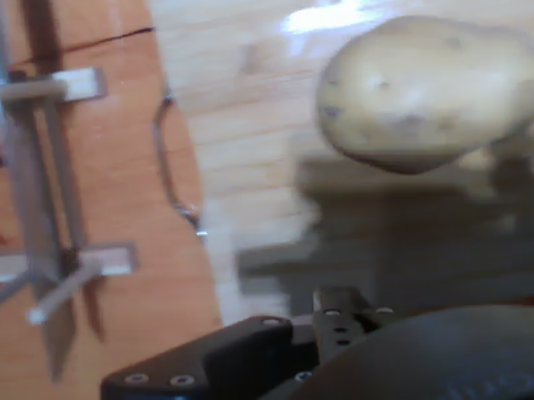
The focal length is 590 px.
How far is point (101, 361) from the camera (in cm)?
43.8
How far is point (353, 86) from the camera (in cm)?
31.8
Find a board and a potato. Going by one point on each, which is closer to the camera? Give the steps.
Board: at (316, 221), depth ≈ 38.7 cm
Potato: at (436, 88), depth ≈ 30.7 cm
Depths: 30.7 < 38.7
Answer: potato
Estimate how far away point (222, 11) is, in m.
0.37
